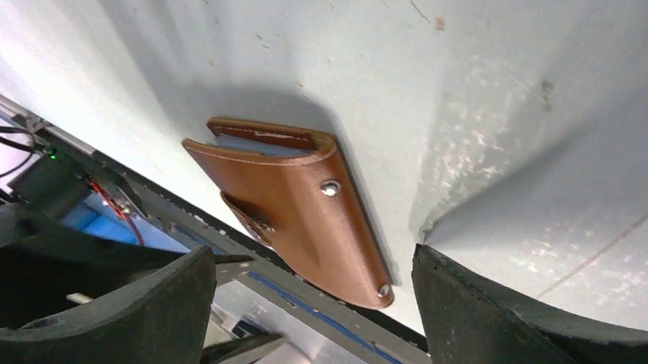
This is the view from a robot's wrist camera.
[INFO] axial distance tip to the card holder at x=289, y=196: 0.016 m.
[INFO] the card holder sideways distance from gripper: Left: 0.009 m.
